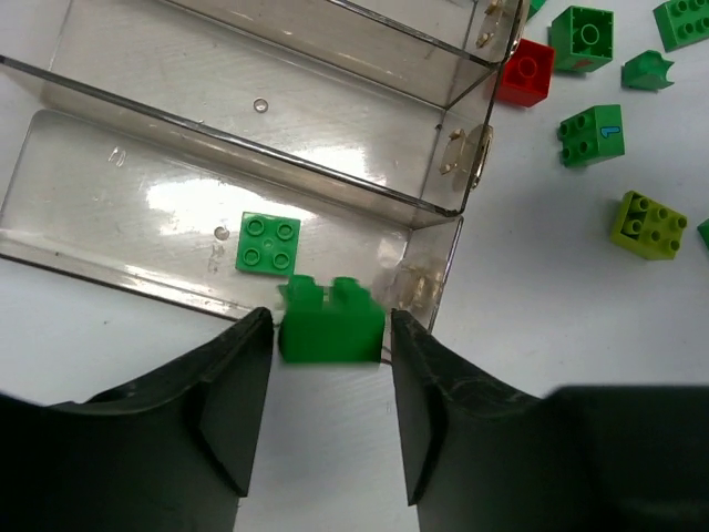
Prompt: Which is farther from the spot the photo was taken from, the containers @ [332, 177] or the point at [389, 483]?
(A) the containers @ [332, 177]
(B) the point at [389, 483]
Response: (B) the point at [389, 483]

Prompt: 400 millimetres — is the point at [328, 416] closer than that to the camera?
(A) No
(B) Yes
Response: (B) Yes

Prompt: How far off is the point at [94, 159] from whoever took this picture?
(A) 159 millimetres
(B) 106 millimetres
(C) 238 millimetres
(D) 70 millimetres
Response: (C) 238 millimetres

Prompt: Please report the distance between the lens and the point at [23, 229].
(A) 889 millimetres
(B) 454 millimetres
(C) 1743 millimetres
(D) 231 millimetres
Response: (D) 231 millimetres

